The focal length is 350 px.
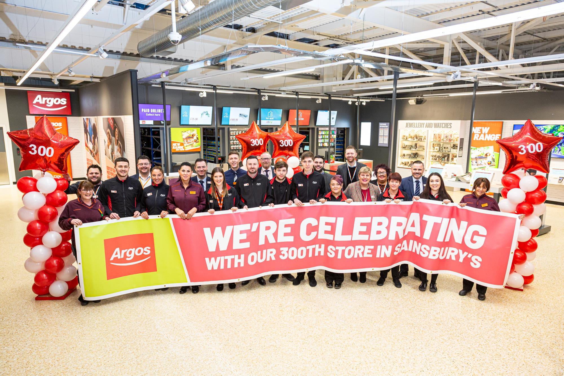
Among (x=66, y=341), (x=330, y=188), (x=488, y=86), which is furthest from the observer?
(x=488, y=86)

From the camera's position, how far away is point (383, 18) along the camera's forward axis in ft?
22.9

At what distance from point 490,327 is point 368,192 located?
2082mm

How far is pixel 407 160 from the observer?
14.4 m

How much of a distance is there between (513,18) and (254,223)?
3897mm

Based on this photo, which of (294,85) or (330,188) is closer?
(330,188)

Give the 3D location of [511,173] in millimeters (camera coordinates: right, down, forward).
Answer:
(3222, -198, 4848)

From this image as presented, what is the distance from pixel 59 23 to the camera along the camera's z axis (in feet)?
31.0

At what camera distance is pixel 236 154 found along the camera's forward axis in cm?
568

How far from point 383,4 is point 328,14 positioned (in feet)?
3.39

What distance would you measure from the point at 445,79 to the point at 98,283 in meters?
8.77

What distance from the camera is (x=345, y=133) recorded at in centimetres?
1672

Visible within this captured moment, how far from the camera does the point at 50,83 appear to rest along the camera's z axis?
40.6 feet

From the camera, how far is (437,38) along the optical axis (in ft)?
29.1

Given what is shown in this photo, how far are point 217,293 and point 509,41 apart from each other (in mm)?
11733

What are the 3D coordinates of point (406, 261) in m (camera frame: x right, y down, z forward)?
(1.72, 1.01, 4.77)

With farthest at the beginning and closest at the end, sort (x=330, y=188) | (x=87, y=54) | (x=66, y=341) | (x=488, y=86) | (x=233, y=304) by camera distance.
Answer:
(x=488, y=86) → (x=87, y=54) → (x=330, y=188) → (x=233, y=304) → (x=66, y=341)

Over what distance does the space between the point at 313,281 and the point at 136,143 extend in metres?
5.65

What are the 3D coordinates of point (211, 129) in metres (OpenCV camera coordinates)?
(-2.72, -2.25, 13.27)

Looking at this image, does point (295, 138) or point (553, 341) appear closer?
point (553, 341)

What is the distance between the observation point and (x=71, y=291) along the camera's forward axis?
4.64 metres

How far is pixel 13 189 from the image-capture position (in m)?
12.2
